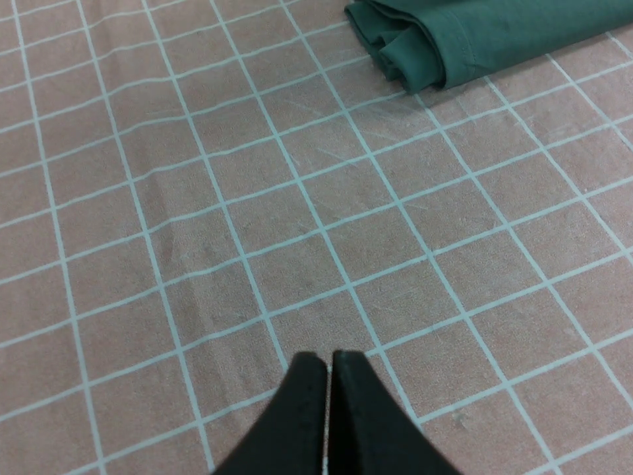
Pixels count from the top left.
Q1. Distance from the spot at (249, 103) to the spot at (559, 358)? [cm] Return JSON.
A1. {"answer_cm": 24.6}

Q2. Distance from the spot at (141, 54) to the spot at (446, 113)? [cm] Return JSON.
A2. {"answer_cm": 22.1}

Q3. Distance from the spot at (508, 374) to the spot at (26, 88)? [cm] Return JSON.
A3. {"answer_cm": 36.6}

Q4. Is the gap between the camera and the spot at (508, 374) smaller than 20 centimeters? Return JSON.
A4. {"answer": false}

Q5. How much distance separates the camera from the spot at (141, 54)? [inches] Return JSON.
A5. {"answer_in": 17.0}

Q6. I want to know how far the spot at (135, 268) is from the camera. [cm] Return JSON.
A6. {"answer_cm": 33.6}

